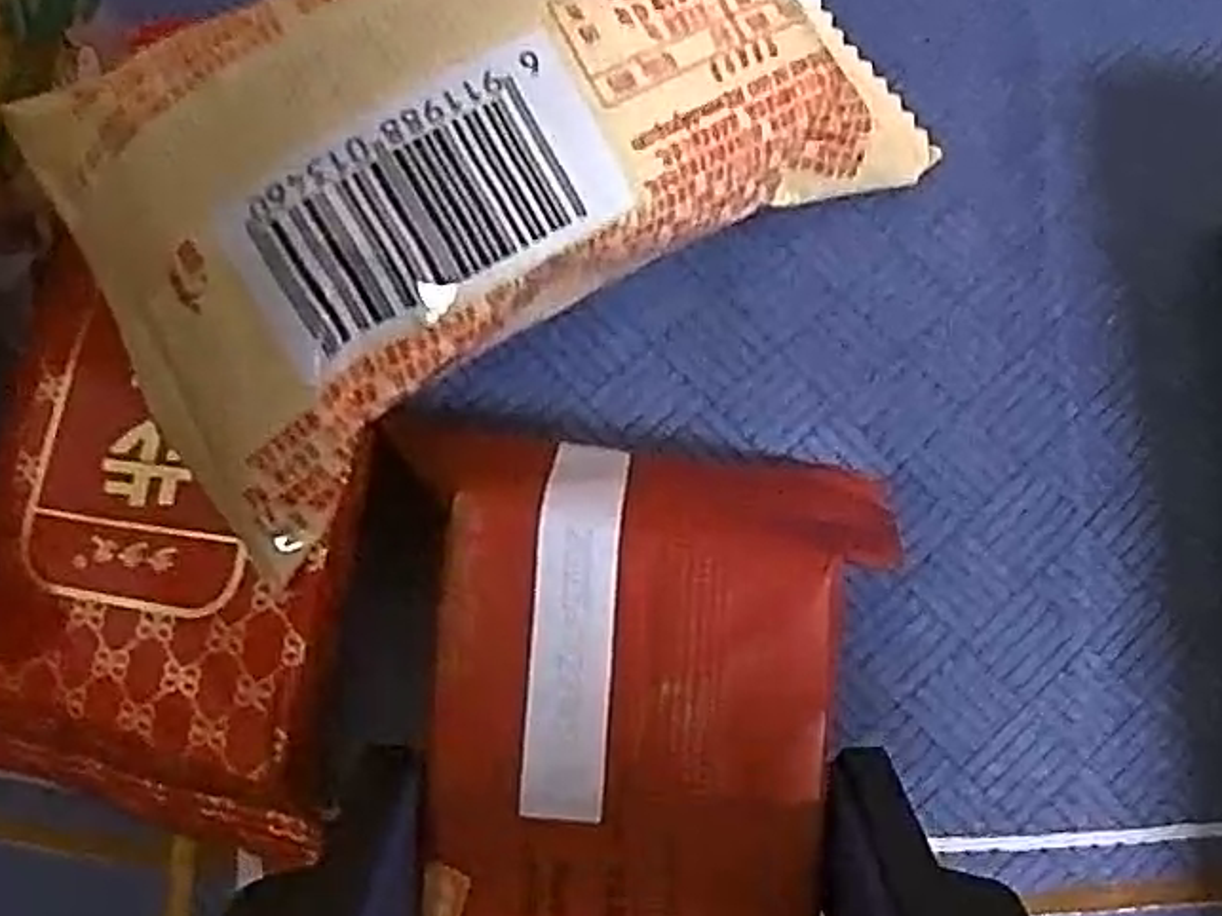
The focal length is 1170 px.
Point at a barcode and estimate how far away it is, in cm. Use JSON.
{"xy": [371, 251], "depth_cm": 11.1}
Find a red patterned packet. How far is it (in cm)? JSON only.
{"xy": [635, 610], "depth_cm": 11.4}
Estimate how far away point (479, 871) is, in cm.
11.1
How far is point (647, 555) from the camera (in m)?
0.115
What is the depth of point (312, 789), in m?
0.133
